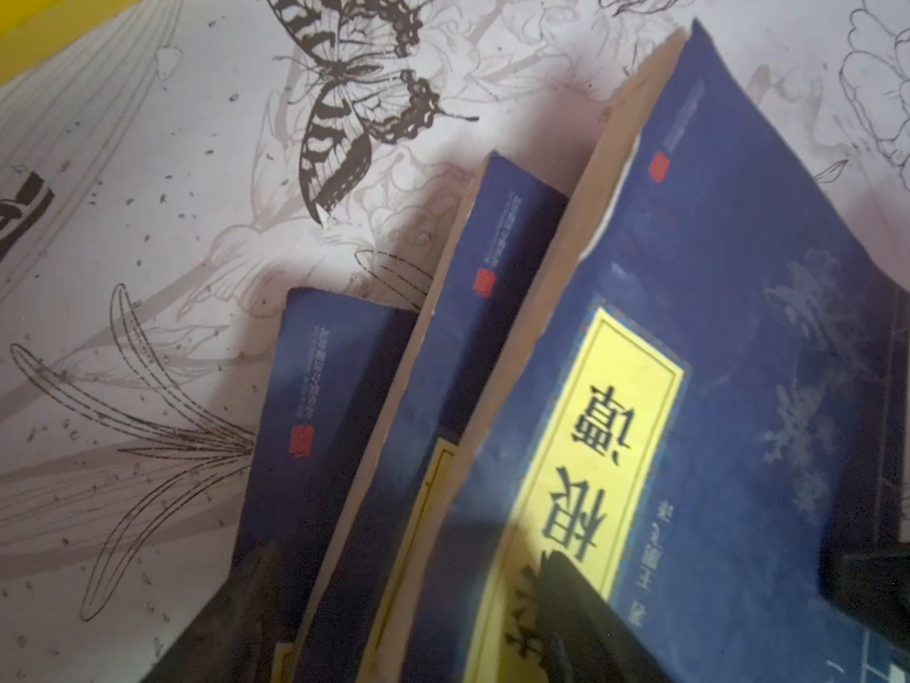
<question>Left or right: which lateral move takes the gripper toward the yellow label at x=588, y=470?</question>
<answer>right</answer>
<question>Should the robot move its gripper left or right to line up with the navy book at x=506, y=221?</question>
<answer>right</answer>
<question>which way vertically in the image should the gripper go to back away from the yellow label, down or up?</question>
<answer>down</answer>
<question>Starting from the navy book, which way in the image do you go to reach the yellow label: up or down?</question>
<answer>down</answer>
